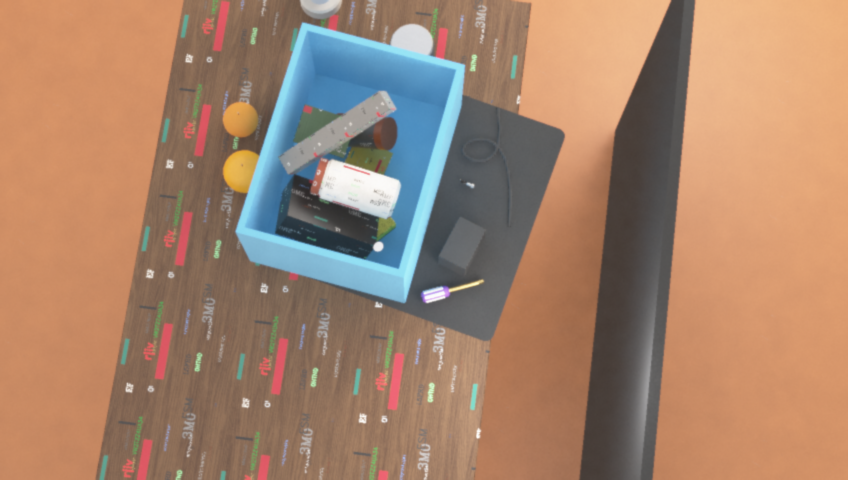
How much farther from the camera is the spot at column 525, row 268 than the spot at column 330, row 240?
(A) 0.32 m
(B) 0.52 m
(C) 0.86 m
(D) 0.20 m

C

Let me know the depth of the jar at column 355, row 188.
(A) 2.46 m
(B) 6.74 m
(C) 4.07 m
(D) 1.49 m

A

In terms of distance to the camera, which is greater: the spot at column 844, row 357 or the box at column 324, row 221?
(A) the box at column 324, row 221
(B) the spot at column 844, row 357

B

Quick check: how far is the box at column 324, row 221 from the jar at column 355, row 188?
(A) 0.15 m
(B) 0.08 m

B

